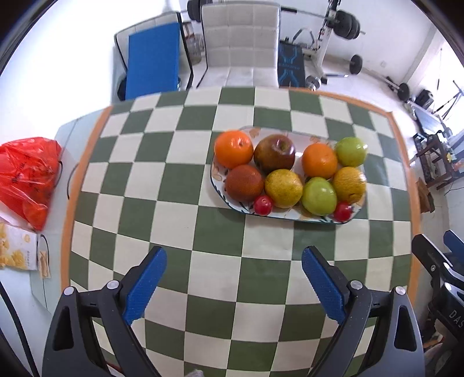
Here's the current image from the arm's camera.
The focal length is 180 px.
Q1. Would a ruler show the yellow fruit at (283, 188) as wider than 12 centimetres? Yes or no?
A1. No

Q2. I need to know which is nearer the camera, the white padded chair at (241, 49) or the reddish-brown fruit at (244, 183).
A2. Looks like the reddish-brown fruit.

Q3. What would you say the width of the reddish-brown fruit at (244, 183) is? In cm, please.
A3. The reddish-brown fruit at (244, 183): about 5.4 centimetres.

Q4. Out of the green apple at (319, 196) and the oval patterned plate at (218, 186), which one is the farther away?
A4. The oval patterned plate, I'd say.

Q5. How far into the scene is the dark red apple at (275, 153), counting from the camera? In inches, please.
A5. It's about 9.5 inches away.

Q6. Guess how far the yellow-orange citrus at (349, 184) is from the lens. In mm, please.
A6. Its depth is about 224 millimetres.

